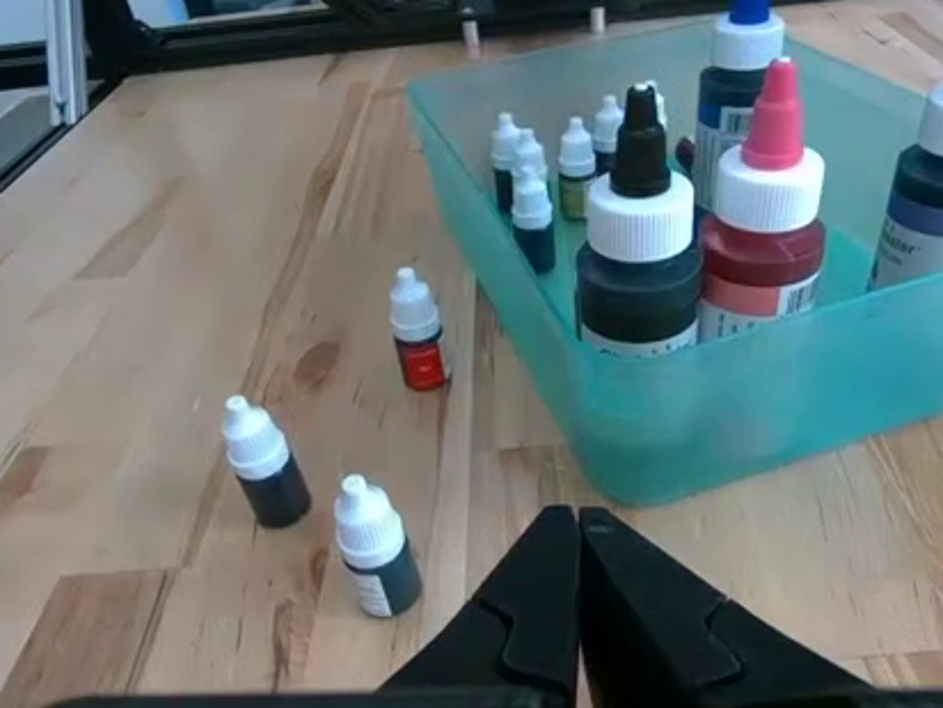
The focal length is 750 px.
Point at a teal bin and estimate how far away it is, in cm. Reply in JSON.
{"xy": [678, 420], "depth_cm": 20.7}
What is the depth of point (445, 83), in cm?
36.0
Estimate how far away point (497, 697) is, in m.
0.036
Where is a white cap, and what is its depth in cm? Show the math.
Location: (369, 521)
Edges: (369, 484), (369, 567)
Apparent size = 567 - 484 = 83 px
Actual size ≈ 2.2 cm
Distance = focal length * actual size / apparent size = 750 * 2.2 / 83 = 19.9 cm
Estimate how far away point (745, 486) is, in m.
0.239
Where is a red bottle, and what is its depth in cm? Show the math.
Location: (761, 225)
Edges: (715, 198), (818, 198)
Apparent size = 818 - 715 = 103 px
Actual size ≈ 2.6 cm
Distance = focal length * actual size / apparent size = 750 * 2.6 / 103 = 18.9 cm
